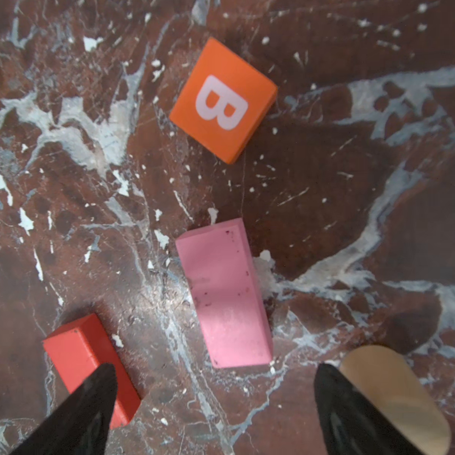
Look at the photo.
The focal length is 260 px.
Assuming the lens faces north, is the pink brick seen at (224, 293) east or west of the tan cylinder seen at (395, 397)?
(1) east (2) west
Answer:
(2) west
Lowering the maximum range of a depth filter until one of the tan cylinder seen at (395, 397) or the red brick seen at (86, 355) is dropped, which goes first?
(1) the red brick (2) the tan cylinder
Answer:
(1) the red brick
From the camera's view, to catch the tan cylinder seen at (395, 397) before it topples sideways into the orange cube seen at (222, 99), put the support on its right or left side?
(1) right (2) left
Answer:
(2) left
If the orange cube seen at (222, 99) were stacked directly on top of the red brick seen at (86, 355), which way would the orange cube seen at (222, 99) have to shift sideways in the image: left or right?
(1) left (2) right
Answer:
(1) left
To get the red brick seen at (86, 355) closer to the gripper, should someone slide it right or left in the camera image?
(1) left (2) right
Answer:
(2) right
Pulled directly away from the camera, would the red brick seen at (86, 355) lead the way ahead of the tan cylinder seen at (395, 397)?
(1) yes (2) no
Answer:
(1) yes
